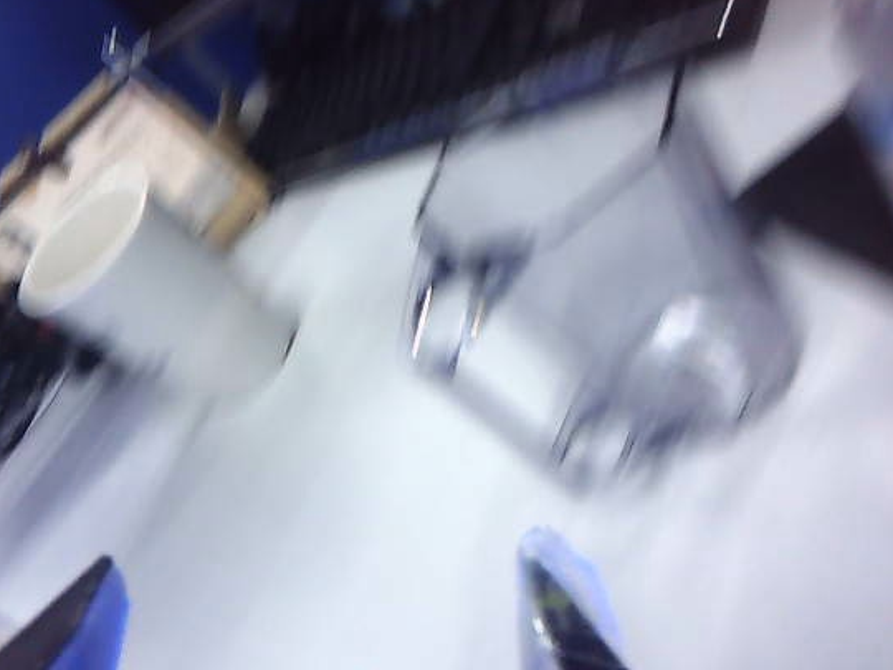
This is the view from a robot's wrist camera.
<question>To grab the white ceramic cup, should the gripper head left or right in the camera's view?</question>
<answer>Left</answer>
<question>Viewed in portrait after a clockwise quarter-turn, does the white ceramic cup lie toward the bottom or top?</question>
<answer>Top</answer>
